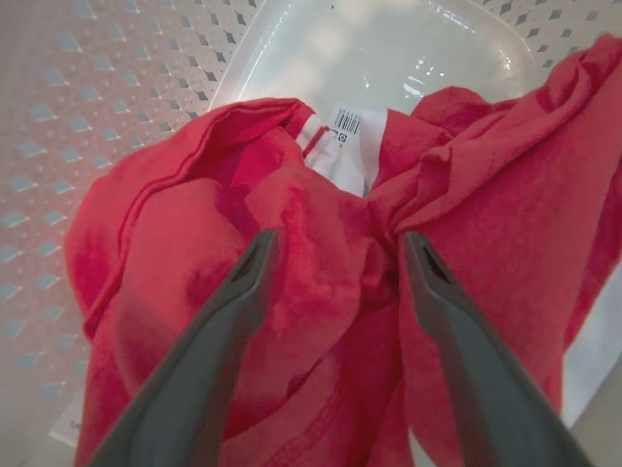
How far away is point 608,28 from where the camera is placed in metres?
0.145

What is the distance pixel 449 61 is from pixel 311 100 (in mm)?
96

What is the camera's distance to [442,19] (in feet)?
0.633

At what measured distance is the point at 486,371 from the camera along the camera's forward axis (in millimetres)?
61

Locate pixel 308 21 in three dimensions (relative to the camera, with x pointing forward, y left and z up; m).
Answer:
(0.197, 0.001, 0.136)

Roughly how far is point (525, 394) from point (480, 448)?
13 millimetres

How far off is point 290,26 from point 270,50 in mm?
19

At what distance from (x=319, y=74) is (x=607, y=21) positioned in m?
0.162

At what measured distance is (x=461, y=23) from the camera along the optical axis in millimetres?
191

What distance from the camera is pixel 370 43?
20.3 centimetres

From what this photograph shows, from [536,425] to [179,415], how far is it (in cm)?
6.3

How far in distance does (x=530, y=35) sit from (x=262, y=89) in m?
0.170

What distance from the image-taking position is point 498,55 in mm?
194

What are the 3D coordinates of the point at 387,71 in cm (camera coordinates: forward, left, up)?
(20.5, -5.1, 10.8)

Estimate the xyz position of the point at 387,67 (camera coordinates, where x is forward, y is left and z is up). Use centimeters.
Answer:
(20.4, -5.1, 11.1)

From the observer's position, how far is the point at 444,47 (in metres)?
0.199

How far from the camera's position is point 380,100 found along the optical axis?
20.7 centimetres

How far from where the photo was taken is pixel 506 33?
0.606ft
